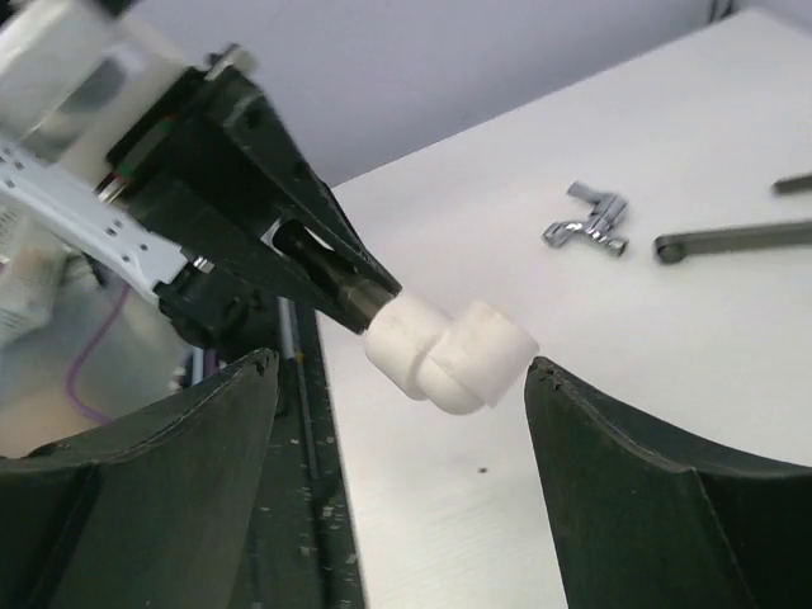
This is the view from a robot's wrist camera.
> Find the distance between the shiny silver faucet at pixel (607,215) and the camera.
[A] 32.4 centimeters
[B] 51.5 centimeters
B
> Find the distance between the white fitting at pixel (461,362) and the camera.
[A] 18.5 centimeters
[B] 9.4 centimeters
A
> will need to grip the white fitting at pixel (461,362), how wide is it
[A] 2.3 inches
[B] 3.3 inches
A
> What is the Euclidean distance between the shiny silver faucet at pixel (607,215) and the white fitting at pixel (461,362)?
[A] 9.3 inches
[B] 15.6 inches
B
